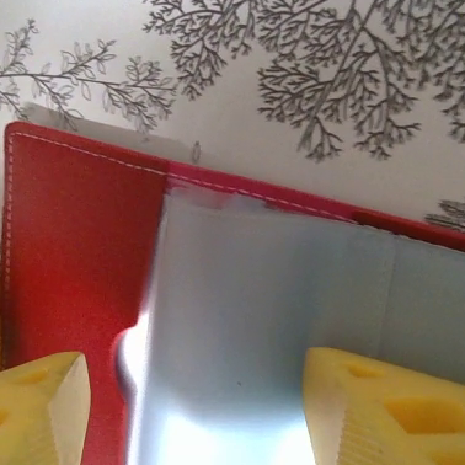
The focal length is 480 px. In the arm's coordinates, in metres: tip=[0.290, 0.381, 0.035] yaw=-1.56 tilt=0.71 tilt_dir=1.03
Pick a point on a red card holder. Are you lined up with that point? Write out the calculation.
Red card holder: at (84, 198)
Where the gripper would land, going straight down: (224, 353)
Offset right in the image ≈ -0.045 m
Offset up in the image ≈ 0.030 m
Image right, in the arm's axes = (cos(yaw), sin(yaw)) = (cos(-1.56), sin(-1.56)) = (0.011, -1.000)
Image up, in the arm's axes = (-sin(yaw), cos(yaw)) = (1.000, 0.011)
Move = offset right * image right + offset up * image up = -0.045 * (0.011, -1.000) + 0.030 * (1.000, 0.011) = (0.030, 0.045) m
Target = tip + move = (0.290, 0.381) + (0.030, 0.045) = (0.320, 0.426) m
Length of the move = sqrt(0.030^2 + 0.045^2) = 0.054 m
Lined up (within 0.02 m)? 0.054 >= 0.02, so no
